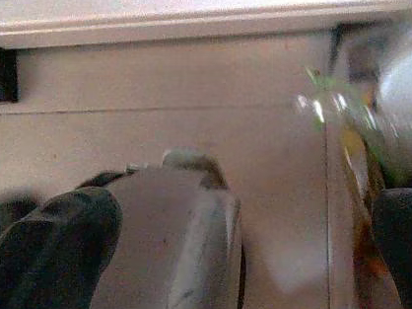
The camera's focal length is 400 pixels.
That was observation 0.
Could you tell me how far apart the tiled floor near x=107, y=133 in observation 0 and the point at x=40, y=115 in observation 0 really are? 9.8 centimeters
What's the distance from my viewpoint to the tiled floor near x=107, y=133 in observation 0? 53.0 centimeters
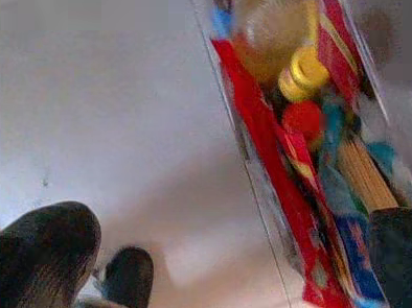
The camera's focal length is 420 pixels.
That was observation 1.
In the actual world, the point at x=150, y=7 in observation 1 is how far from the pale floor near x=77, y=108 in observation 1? 19.4 centimeters
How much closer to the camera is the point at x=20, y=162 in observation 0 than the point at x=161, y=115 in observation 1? 11.1 centimeters
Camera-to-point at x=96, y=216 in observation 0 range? 9.0 centimeters
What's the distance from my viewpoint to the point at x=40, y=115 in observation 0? 54.7 centimeters
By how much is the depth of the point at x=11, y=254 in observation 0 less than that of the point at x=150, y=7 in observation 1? 60.3 centimeters
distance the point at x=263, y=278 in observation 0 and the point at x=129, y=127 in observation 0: 25.7 centimeters
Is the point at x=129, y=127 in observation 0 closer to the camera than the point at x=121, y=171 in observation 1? yep
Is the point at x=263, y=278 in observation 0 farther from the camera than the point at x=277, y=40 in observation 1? yep
